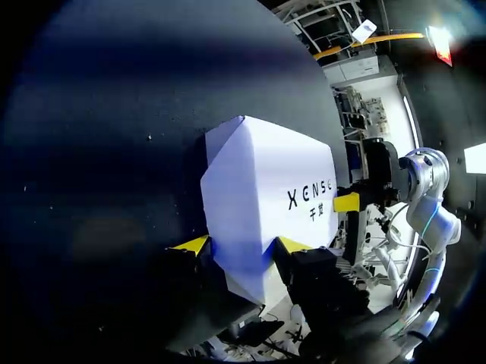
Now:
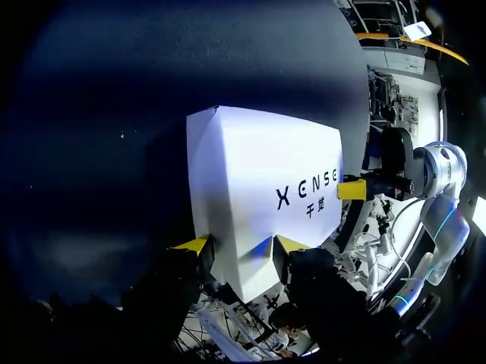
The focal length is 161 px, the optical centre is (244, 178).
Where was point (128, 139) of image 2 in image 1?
[157, 142]
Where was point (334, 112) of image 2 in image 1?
[316, 126]
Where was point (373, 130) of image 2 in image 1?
[348, 144]
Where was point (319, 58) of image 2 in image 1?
[293, 81]
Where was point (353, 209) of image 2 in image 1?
[351, 221]
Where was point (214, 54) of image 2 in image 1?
[222, 77]
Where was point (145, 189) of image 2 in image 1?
[176, 197]
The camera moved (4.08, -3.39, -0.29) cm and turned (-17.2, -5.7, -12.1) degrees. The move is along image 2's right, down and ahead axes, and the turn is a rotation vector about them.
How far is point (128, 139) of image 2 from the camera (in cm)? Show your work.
In image 1: (157, 142)
Lens distortion: too large to triangulate
Estimated depth ≈ 8.7 cm
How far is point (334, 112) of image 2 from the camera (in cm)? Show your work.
In image 1: (316, 126)
Lens distortion: too large to triangulate
Estimated depth ≈ 25.5 cm
